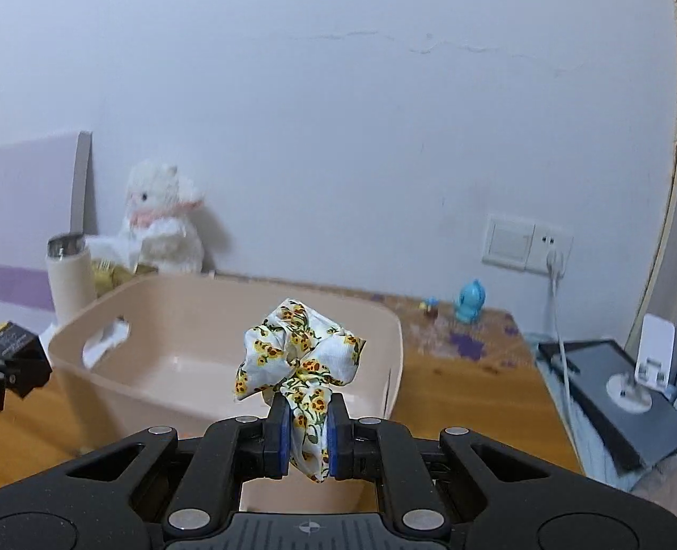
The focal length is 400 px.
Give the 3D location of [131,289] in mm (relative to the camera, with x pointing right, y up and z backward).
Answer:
(-229, -12, -398)

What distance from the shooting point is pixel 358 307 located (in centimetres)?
40.3

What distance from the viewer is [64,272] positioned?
417 mm

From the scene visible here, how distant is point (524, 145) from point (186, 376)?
633mm

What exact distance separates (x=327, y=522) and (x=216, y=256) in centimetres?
73.3

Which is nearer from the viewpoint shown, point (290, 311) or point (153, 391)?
point (290, 311)

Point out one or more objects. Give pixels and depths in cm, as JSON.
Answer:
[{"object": "white stand", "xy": [631, 391], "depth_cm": 52.2}, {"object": "blue figurine", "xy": [471, 301], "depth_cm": 63.2}, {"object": "floral fabric scrunchie", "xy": [298, 360], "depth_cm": 14.3}, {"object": "wooden table", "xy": [466, 391], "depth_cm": 46.9}, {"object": "bin", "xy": [227, 338], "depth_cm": 44.4}]

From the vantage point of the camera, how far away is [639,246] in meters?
0.632

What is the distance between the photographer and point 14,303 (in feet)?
2.319

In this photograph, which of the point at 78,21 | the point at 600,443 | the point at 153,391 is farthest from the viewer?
the point at 78,21

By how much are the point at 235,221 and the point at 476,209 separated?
434 millimetres

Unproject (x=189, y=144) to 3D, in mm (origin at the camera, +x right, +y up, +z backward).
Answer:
(-269, 245, -669)

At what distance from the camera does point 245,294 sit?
425 millimetres

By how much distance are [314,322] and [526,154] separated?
0.613m

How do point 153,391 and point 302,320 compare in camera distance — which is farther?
point 153,391

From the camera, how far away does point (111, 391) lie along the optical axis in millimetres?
239

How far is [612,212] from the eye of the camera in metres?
0.620

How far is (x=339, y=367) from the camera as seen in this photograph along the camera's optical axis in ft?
0.466
